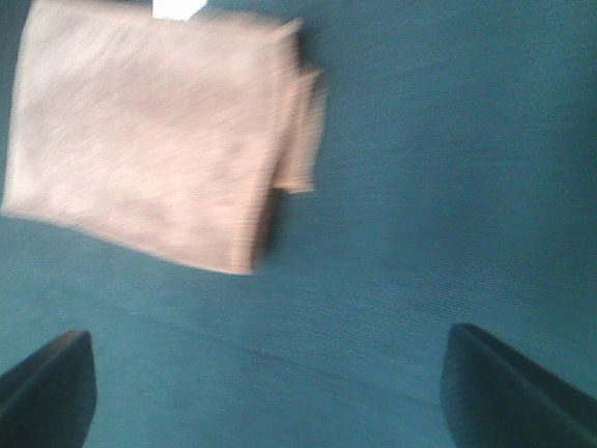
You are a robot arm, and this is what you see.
Tell me how far into the scene the towel at (x=150, y=131) sits, measured from the camera. In cm, please. Tell me briefly.
Answer:
Around 30.8 cm.
How far above or below the gripper's pointing line is the towel at (x=150, y=131) in the wrist camera image, in cm? Answer in a sentence.
Answer:
Nudge it 1.8 cm up.
Side of the towel at (x=150, y=131) with respect to the end effector: left or right? Answer in a sentence.
Answer:
It's left for the towel at (x=150, y=131).
